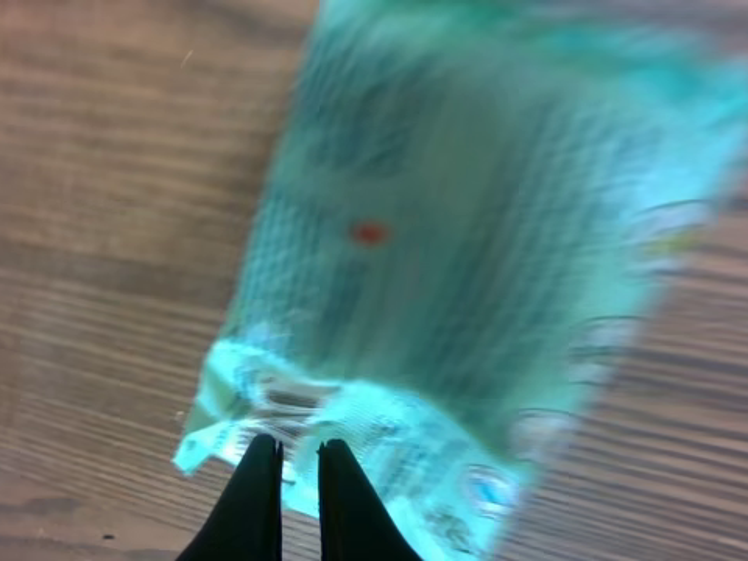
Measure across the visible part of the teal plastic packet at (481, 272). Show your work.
Physical size ≈ 8.9 cm
Edges: (260, 201), (639, 324)
Size in pixels = sqrt((639 - 260)^2 + (324 - 201)^2) = 398 px
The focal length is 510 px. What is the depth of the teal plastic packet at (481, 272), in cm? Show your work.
Depth = focal length * physical size / size in pixels = 510 * 8.9 / 398 = 11.4 cm
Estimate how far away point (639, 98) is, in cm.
9.4
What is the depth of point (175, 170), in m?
0.127
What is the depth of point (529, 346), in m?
0.113
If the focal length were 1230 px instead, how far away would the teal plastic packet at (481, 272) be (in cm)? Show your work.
Depth = focal length * physical size / size in pixels = 1230 * 8.9 / 398 = 27.5 cm
